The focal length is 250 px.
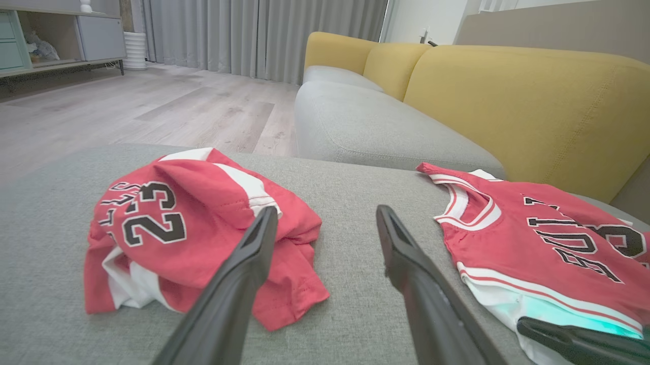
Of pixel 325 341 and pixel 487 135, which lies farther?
pixel 487 135

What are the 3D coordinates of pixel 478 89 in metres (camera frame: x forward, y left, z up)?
(0.945, -0.592, 0.405)

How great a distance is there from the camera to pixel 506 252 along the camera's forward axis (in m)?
0.243

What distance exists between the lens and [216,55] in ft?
10.286

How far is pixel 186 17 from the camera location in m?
2.896

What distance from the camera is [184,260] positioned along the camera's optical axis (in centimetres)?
14.0

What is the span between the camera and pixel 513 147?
0.764m

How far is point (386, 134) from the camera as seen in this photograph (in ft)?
2.347

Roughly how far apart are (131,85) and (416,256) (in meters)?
2.650

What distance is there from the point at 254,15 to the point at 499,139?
3270 mm

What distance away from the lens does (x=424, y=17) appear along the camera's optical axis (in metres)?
2.083

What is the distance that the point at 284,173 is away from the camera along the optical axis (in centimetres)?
35.2

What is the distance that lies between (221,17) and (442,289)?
150.36 inches

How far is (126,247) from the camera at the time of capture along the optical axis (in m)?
0.131

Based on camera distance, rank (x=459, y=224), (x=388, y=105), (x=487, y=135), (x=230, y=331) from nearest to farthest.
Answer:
1. (x=230, y=331)
2. (x=459, y=224)
3. (x=487, y=135)
4. (x=388, y=105)

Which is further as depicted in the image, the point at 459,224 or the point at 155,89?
the point at 155,89

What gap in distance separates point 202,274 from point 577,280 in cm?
31.4

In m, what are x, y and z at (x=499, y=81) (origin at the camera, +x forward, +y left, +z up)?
(0.849, -0.610, 0.393)

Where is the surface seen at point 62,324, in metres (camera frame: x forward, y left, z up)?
(0.143, 0.162, -0.081)

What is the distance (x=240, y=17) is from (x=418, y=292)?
3.769m

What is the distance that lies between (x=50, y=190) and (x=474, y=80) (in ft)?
4.048

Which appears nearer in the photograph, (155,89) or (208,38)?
(155,89)

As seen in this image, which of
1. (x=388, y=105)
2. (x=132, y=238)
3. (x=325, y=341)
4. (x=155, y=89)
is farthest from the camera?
(x=155, y=89)
